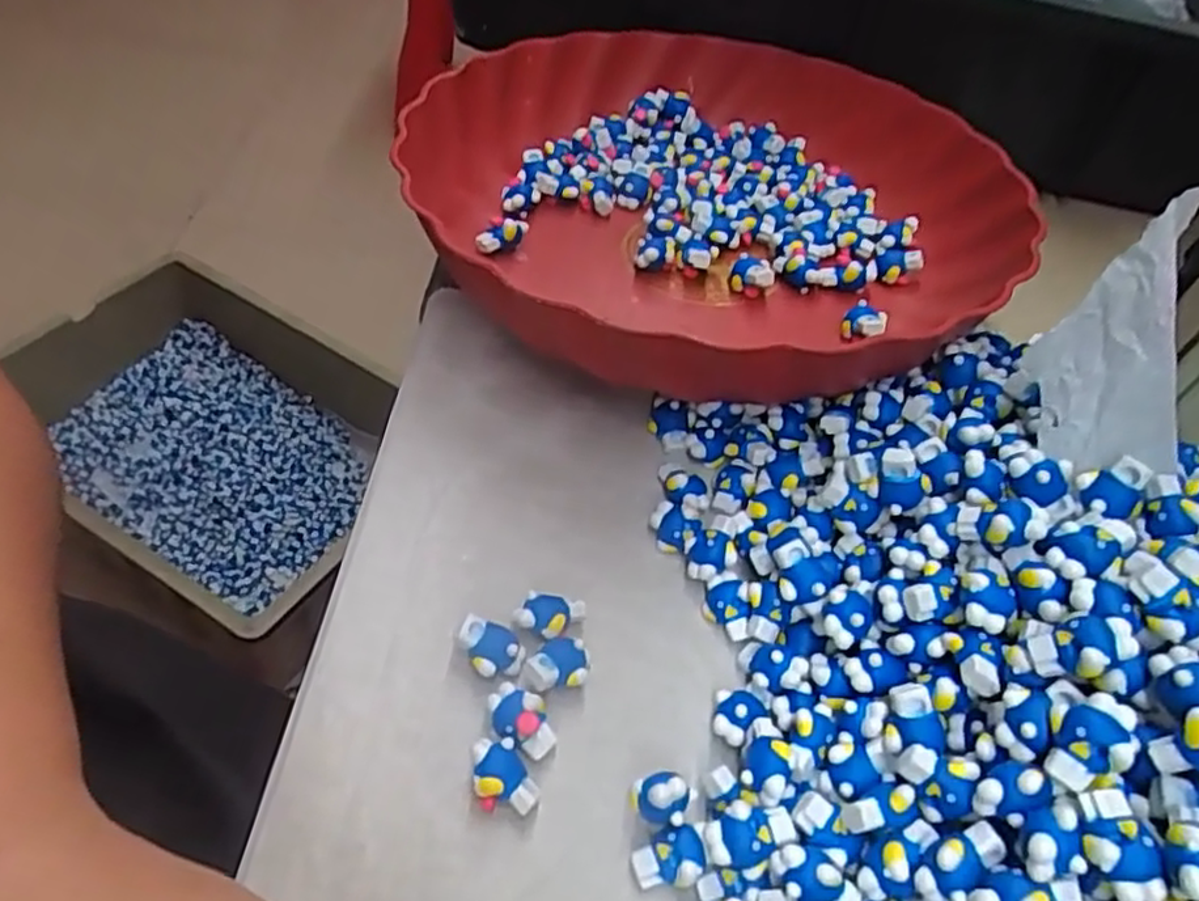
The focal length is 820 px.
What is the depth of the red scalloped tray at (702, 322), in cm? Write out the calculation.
Edges: (392, 163), (1044, 229)
Actual size: about 27.5 cm
Size in the image = sqrt((1044 - 392)^2 + (229 - 163)^2) = 655 px
Depth = focal length * actual size / size in the image = 820 * 27.5 / 655 = 34.4 cm
